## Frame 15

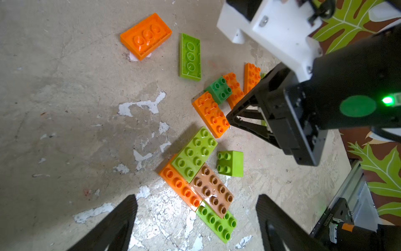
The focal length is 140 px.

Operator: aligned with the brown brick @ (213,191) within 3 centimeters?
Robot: No.
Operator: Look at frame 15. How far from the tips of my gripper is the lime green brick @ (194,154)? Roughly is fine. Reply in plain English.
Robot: Straight-line range from the fingertips to the lime green brick @ (194,154): 8 centimeters.
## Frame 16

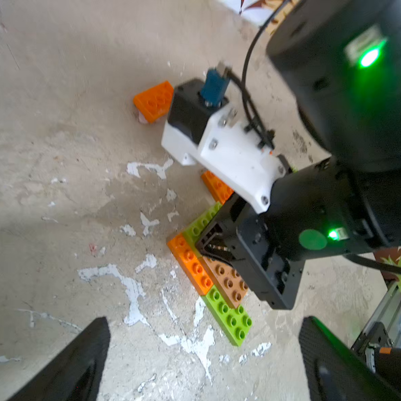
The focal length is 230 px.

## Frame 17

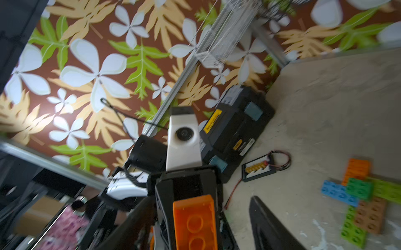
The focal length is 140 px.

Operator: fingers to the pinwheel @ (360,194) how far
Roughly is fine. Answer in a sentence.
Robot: The Euclidean distance from the gripper fingertips to the pinwheel @ (360,194) is 37 centimeters.
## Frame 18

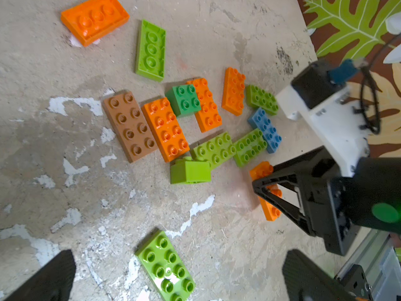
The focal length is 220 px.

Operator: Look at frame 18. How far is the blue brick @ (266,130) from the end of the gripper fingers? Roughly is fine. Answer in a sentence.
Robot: The Euclidean distance from the gripper fingertips to the blue brick @ (266,130) is 28 centimeters.
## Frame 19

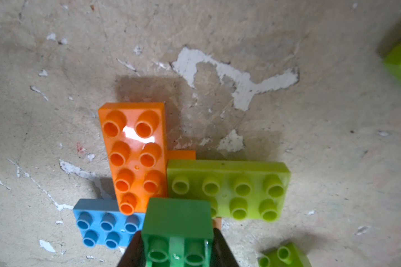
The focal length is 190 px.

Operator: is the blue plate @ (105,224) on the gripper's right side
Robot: No.
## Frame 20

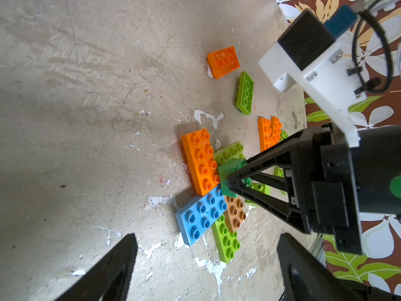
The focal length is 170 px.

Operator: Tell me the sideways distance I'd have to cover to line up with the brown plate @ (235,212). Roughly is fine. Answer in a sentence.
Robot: Compared with the fingertips, the brown plate @ (235,212) sits off to the side by 3 centimeters to the right.
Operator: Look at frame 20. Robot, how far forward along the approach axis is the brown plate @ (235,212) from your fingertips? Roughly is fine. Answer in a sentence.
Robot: For the fingertips to be even with the brown plate @ (235,212), the arm must advance 10 centimeters.
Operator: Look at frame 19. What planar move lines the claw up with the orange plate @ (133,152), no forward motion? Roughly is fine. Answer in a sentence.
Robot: The in-plane displacement between the gripper axis and the orange plate @ (133,152) amounts to 2 centimeters to the left and 4 centimeters up.
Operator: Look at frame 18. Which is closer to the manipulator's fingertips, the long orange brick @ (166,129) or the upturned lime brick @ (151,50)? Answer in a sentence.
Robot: For the long orange brick @ (166,129) versus the upturned lime brick @ (151,50), the item nearer the tool tip is the long orange brick.
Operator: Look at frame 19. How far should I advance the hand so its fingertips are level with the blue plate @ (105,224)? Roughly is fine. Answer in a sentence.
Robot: The gripper's remaining advance to be level with the blue plate @ (105,224) is 2 centimeters.
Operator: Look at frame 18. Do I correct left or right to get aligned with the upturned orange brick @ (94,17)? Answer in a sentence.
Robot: To reach the upturned orange brick @ (94,17), the hand has to go left.
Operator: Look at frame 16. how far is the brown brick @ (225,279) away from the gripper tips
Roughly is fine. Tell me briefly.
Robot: The brown brick @ (225,279) lies roughly 15 centimeters from the fingertips.
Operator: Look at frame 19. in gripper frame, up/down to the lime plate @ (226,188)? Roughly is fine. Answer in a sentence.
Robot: For the arm to point straight at the lime plate @ (226,188), its up/down shift in the gripper's own frame is 2 centimeters up.
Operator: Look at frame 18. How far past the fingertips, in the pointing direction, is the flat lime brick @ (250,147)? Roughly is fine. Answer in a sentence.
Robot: Counting only the direction the gripper points, the flat lime brick @ (250,147) is ahead of the jaw tips by 21 centimeters.
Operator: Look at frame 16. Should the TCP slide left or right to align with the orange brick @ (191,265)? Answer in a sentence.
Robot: Relative to the gripper, the orange brick @ (191,265) is on the left.
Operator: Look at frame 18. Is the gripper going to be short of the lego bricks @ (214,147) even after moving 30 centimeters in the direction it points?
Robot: No.
